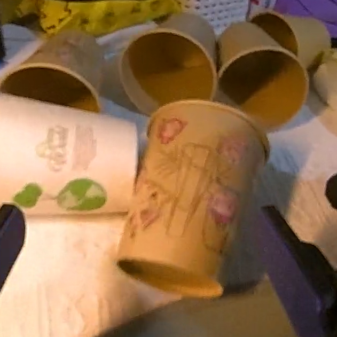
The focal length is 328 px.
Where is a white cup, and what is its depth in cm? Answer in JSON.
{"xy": [52, 163], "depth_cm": 15.4}
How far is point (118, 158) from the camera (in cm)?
16.3
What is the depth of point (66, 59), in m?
0.198
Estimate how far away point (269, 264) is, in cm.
9.6
